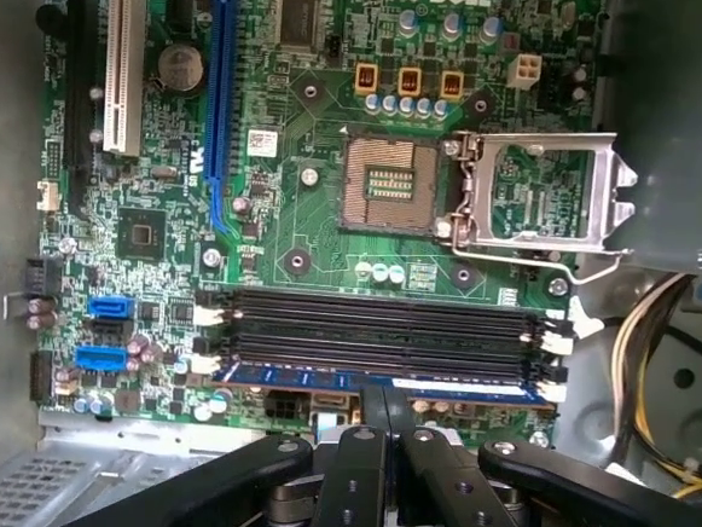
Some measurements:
the empty processor socket at column 387, row 184–the ram at column 325, row 375 distance: 87 mm
depth of the ram at column 325, row 375: 204 mm
the empty processor socket at column 387, row 184 range from camera: 211 mm
farther one between the spot at column 540, row 520 and the spot at column 266, row 84: The spot at column 266, row 84
